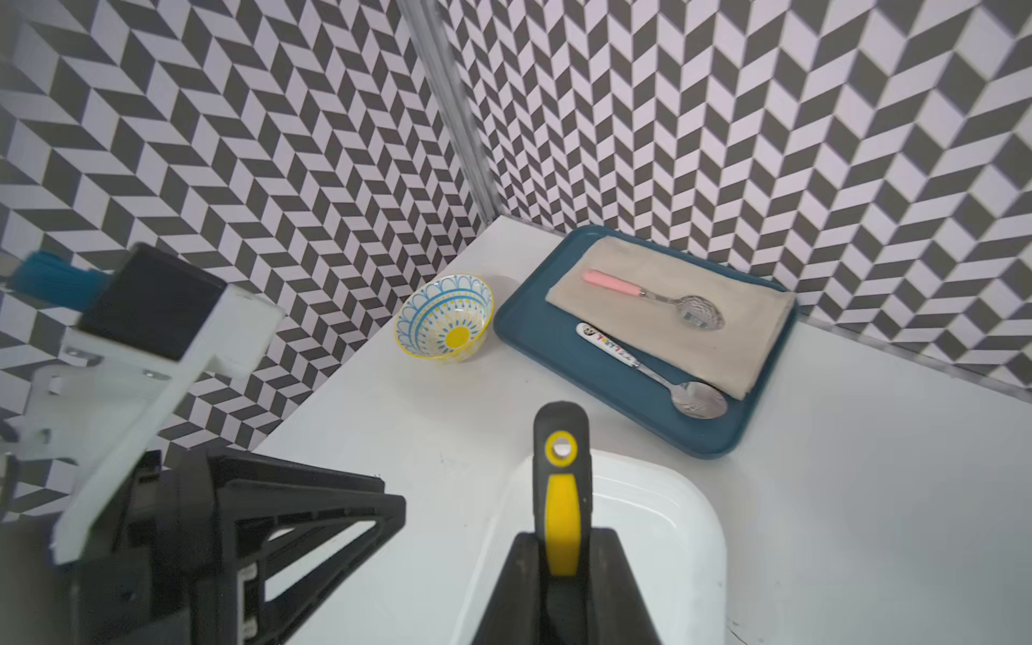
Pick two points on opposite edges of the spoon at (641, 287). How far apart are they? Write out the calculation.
Actual span ≈ 15.7 cm
Opposite edges: (596, 269), (724, 322)
Span in the image = sqrt((724 - 596)^2 + (322 - 269)^2) = 139 px
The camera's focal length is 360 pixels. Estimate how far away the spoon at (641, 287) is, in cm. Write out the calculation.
Distance = focal length * actual span / span in the image = 360 * 15.7 / 139 = 40.7 cm
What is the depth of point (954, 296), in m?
0.311
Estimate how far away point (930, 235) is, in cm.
29.6
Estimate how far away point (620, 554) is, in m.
0.078
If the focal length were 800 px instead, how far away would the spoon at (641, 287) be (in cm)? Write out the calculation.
Distance = focal length * actual span / span in the image = 800 * 15.7 / 139 = 90.4 cm
